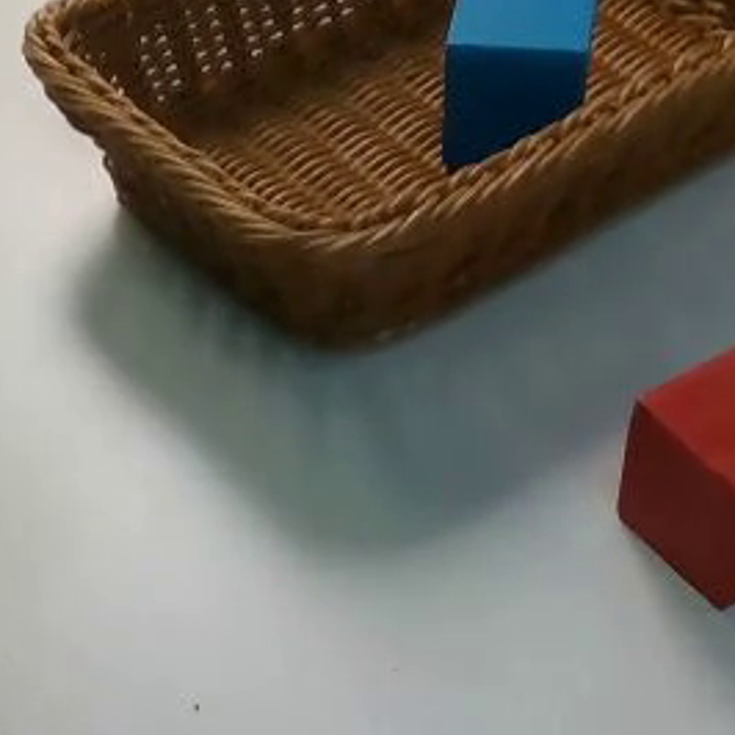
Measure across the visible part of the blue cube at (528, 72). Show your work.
True span ≈ 5.0 cm
Endpoints: (443, 70), (586, 75)
Span in the image = √((586 - 443)² + (75 - 70)²) = 143 px
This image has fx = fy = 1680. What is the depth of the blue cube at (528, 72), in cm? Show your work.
Depth = focal length · true span / span in the image = 1680 · 5.0 / 143 = 58.7 cm
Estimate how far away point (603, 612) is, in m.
0.499
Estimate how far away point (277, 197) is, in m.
0.643
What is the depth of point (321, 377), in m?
0.578
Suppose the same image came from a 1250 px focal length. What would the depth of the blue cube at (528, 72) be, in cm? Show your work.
Depth = focal length · true span / span in the image = 1250 · 5.0 / 143 = 43.7 cm
